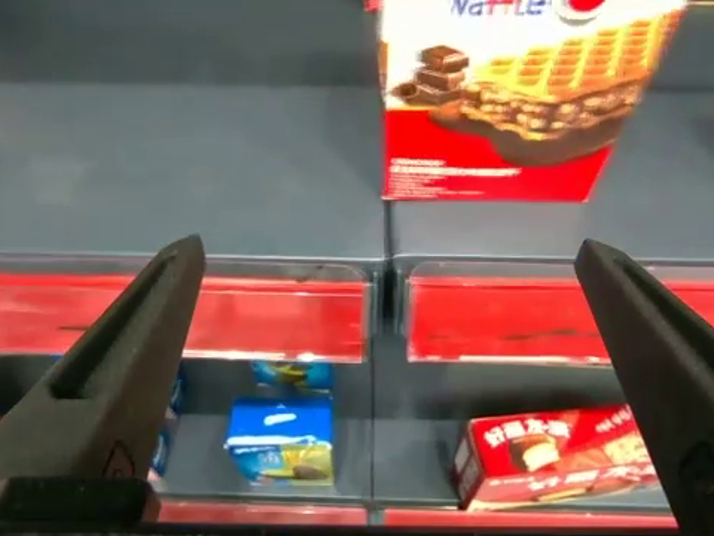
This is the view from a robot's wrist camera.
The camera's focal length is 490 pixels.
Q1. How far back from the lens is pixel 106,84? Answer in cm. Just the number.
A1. 30

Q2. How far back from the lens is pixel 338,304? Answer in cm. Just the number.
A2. 21

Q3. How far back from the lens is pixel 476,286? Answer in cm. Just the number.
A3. 20

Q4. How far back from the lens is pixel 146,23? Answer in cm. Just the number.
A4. 35

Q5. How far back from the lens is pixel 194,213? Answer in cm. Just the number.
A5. 23

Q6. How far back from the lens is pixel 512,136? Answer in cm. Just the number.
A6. 20

